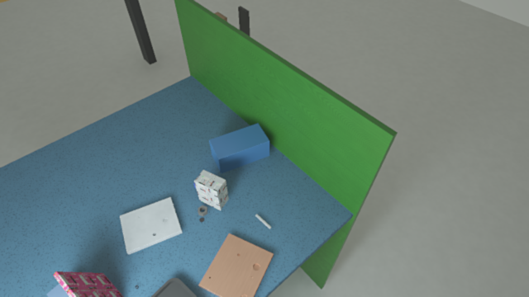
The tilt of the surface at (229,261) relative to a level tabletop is 0°.
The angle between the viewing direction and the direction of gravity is 40°.
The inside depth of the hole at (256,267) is 0.3 in.
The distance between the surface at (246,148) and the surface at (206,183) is 8.9 in.
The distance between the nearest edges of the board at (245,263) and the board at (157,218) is 6.0 in.
